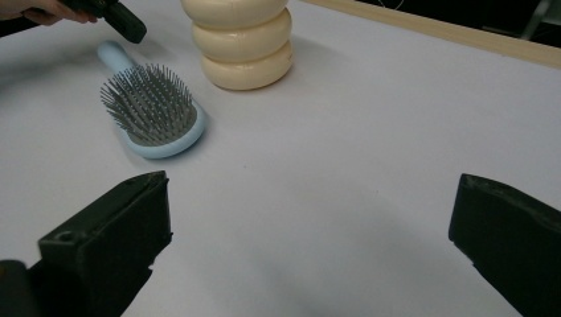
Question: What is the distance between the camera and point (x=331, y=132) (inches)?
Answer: Close to 9.9 inches.

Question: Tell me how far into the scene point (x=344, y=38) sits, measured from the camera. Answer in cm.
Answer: It's about 36.3 centimetres away.

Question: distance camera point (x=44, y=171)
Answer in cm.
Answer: 25.5 centimetres or so.

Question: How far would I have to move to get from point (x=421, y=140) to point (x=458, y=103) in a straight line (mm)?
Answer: I'd say 65 millimetres.

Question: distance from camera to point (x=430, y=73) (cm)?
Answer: 29.8 centimetres from the camera.

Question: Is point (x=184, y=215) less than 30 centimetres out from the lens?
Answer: yes

